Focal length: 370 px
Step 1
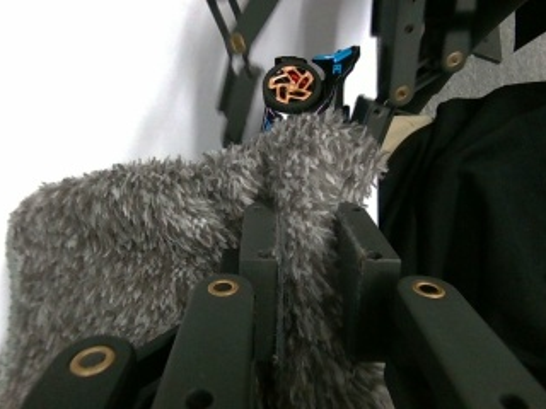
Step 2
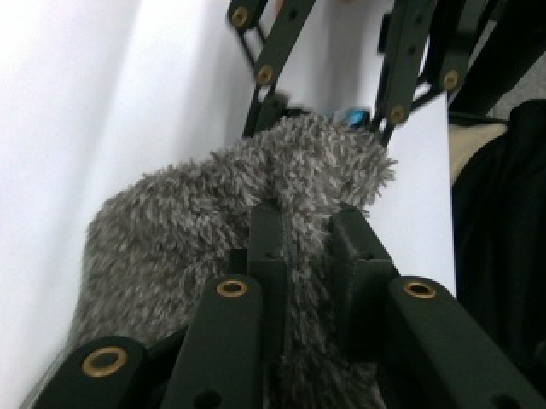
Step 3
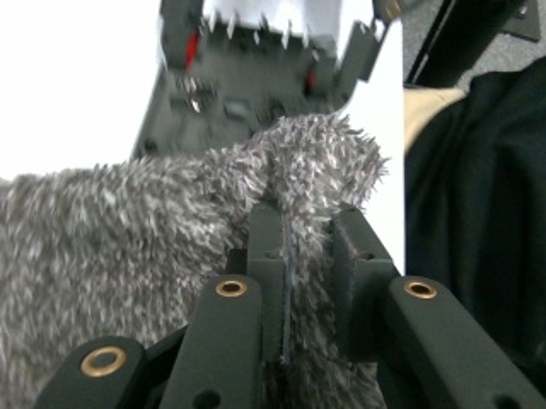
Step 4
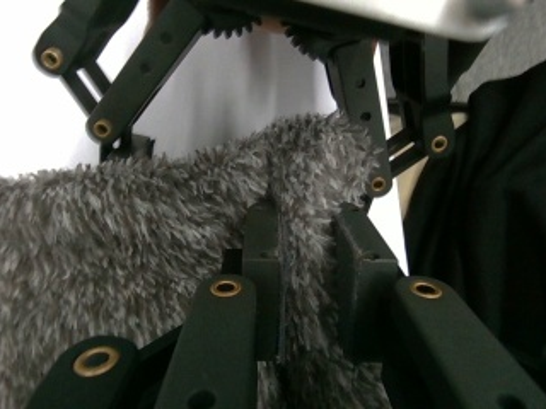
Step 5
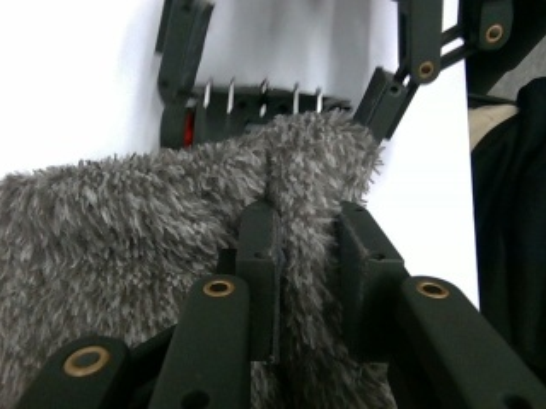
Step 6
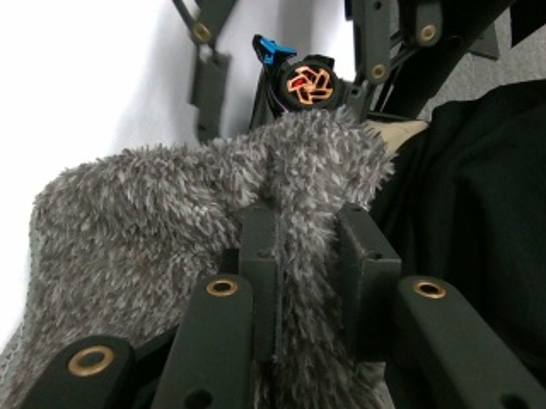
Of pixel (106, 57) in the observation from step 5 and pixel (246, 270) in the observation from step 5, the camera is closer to pixel (246, 270) in the observation from step 5.
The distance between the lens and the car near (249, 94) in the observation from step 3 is 6.1 inches.
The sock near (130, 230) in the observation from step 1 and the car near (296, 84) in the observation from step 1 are 3.1 inches apart.
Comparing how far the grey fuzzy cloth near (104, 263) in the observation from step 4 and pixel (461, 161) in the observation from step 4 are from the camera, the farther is pixel (461, 161) in the observation from step 4.
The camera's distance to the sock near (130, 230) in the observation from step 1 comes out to 4.2 inches.
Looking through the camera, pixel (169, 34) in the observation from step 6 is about 8.3 inches away.
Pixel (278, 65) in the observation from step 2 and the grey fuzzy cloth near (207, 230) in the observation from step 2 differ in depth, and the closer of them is the grey fuzzy cloth near (207, 230) in the observation from step 2.
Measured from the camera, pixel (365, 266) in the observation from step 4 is 2.9 inches away.
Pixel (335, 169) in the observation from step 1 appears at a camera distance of 3.8 inches.
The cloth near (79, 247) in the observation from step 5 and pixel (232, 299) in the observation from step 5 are 2.4 inches apart.
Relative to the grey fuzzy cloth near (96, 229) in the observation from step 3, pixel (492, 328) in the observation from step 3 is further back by 5.5 inches.
